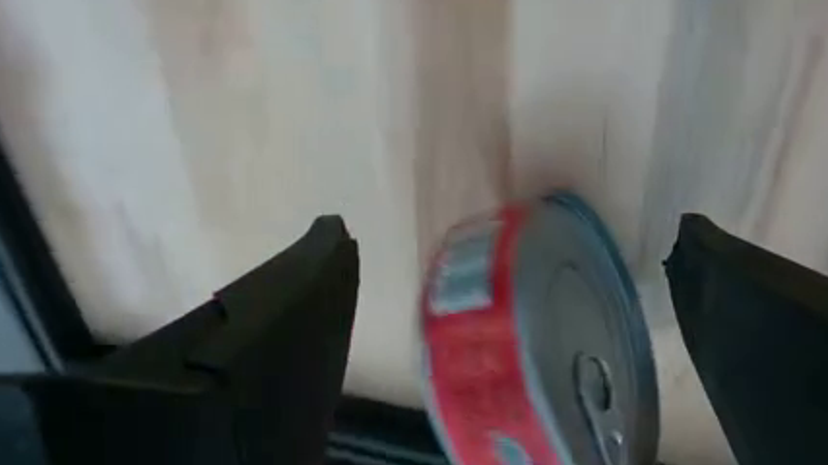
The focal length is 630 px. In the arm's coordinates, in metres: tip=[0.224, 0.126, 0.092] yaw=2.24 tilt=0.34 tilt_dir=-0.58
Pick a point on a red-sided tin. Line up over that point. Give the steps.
Red-sided tin: at (567, 355)
Spot straight below the gripper: (586, 80)
Offset right in the image: about 0.008 m (measured in the arm's xy plane; from this camera angle, the point appears left of the landing spot)
Offset up in the image: about -0.050 m
Image right, in the arm's axes = (cos(yaw), sin(yaw)) = (cos(2.24), sin(2.24)) = (-0.620, 0.784)
Image up, in the arm's axes = (-sin(yaw), cos(yaw)) = (-0.784, -0.620)
Move = offset right * image right + offset up * image up = 0.008 * (-0.620, 0.784) + (-0.050) * (-0.784, -0.620) = (0.034, 0.037) m
Goal = tip + move = (0.224, 0.126) + (0.034, 0.037) = (0.258, 0.163) m
Length of the move = sqrt(0.034^2 + 0.037^2) = 0.050 m
Already lined up (within 0.02 m)? 0.050 >= 0.02, so no
